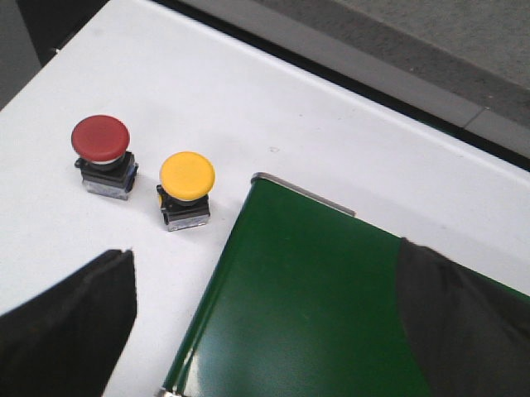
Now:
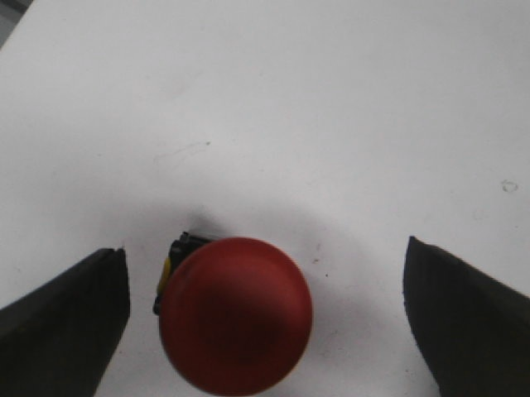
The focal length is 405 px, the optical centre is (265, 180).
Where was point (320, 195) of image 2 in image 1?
[170, 150]
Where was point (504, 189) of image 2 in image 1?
[271, 150]
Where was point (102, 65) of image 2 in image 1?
[62, 95]
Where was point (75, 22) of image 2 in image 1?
[51, 79]
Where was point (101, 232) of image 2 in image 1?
[54, 162]
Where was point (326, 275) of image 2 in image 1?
hidden
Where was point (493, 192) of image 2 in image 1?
[267, 150]
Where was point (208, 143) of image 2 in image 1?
hidden
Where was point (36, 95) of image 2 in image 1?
[29, 106]
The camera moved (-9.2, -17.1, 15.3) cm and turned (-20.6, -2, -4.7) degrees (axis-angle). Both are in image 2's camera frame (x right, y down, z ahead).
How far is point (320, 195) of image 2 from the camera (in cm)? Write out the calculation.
In image 1: (170, 150)
Lens distortion: small
Corrected for the turn = (170, 150) rotated by (20.6, 2, 4.7) degrees = (185, -15)
Parallax in y = -15 - 195 = -210 px
Pixels from centre = -15 - 180 = -195 px
Depth = (focal length · move down - pixels from centre · move ahead) / parallax = (405 · (-17.1) - (-195) · 15.3) / (-210) = (-6925.5 - (-2983.5)) / (-210) = -3942 / (-210) = 18.8 cm
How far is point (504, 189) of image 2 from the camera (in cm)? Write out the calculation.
In image 1: (271, 150)
Lens distortion: small
Corrected for the turn = (271, 150) rotated by (20.6, 2, 4.7) degrees = (296, -6)
Parallax in x = 296 - 504 = -208 px
Pixels from centre = 296 - 265 = 31 px
Depth = (focal length · move right - pixels from centre · move ahead) / parallax = (405 · (-9.2) - 31 · 15.3) / (-208) = (-3726 - 474.3) / (-208) = -4200.3 / (-208) = 20.2 cm
